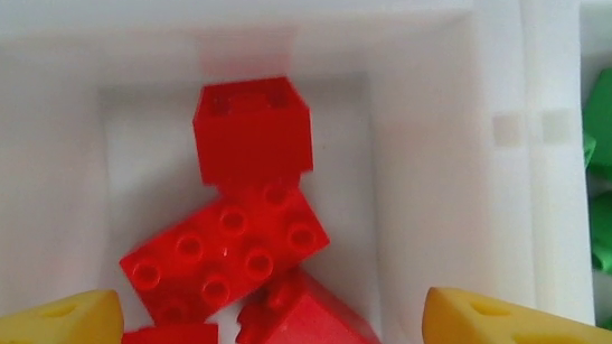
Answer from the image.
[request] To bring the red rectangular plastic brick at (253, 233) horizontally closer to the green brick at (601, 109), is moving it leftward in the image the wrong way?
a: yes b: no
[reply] a
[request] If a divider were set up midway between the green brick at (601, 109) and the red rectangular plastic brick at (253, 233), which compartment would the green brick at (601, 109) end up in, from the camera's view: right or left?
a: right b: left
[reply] a
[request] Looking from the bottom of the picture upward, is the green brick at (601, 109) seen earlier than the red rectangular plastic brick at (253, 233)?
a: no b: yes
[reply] a
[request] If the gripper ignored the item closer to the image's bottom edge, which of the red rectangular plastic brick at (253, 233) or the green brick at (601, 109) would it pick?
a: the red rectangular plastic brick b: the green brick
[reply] b
